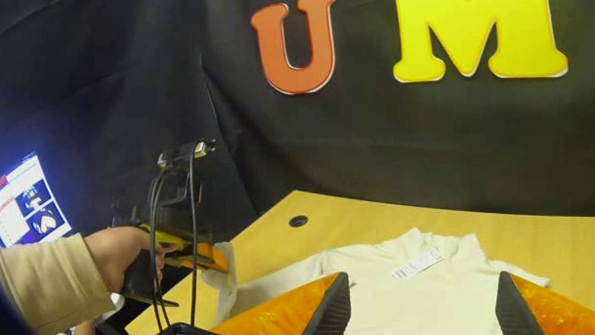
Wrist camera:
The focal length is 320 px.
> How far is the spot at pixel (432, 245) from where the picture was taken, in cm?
Looks like 59.4 centimetres.
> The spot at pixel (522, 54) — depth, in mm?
Close to 420 millimetres.
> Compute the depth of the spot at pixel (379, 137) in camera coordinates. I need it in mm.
Its depth is about 752 millimetres.
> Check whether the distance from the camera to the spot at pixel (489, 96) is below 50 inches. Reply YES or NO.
YES.
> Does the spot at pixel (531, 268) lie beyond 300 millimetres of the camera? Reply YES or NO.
YES.
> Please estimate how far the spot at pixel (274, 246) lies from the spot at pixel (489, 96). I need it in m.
Roughly 0.659 metres.
